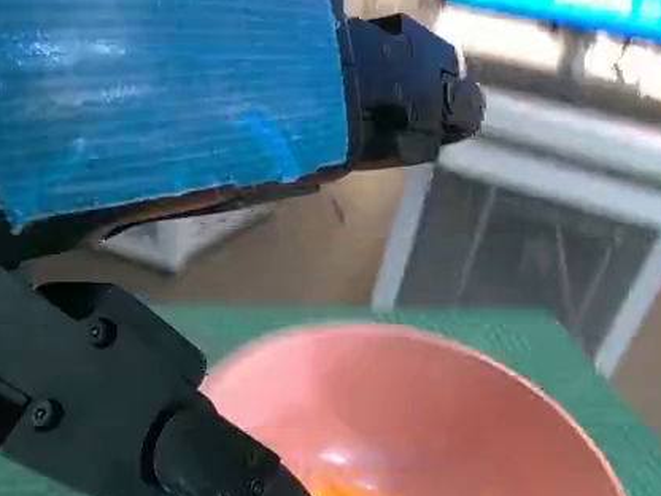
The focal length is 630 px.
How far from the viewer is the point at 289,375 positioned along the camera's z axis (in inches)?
12.85

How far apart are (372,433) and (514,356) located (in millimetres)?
206

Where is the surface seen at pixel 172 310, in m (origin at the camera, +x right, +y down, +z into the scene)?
(-0.122, 0.049, 0.486)

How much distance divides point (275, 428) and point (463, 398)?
0.108 metres

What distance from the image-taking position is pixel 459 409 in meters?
0.348

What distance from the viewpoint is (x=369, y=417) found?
1.153 ft

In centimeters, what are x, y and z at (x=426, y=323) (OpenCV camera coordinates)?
(8.3, 6.5, 53.4)

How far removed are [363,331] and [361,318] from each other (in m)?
0.171

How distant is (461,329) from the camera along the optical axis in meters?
0.534

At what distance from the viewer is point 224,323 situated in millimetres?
487

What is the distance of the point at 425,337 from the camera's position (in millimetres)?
351

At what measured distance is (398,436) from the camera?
1.153ft

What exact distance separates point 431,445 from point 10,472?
23.1 centimetres

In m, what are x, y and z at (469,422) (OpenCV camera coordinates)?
(0.079, 0.098, 0.345)

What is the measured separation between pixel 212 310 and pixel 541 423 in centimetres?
27.4

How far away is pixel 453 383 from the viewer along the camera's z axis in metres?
0.351

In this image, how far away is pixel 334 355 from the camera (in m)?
0.343
